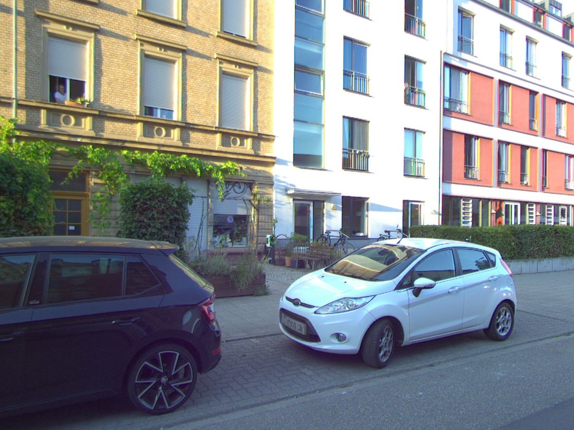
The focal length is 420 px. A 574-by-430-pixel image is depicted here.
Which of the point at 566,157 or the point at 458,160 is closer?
the point at 458,160

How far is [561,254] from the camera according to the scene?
1583 cm

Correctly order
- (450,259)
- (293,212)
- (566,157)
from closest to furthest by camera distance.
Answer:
(450,259), (293,212), (566,157)

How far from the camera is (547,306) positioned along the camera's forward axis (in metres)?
8.45

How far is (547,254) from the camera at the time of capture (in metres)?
15.3

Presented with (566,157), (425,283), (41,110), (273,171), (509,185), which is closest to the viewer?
(425,283)

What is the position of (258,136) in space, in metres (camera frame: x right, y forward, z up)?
(-1.14, 17.02, 3.06)

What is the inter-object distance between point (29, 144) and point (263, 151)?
809cm

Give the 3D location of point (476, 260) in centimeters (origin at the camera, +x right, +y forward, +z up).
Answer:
(288, 626, -66)

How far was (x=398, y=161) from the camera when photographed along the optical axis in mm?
20806

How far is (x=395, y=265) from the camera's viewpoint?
5.81 metres

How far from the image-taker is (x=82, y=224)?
13927 mm

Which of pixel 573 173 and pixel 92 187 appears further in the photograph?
pixel 573 173

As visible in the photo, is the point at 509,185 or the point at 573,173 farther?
the point at 573,173

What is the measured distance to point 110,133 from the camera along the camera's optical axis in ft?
46.3

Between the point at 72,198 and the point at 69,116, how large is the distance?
2.55m

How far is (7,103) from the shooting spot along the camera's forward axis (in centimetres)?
1275

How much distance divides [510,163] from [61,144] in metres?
24.6

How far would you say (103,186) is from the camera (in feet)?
44.2

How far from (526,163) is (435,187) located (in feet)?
30.0

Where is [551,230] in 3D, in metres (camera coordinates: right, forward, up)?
(10.27, 15.97, -0.58)

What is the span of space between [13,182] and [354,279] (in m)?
5.69

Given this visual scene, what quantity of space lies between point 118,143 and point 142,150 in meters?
0.81
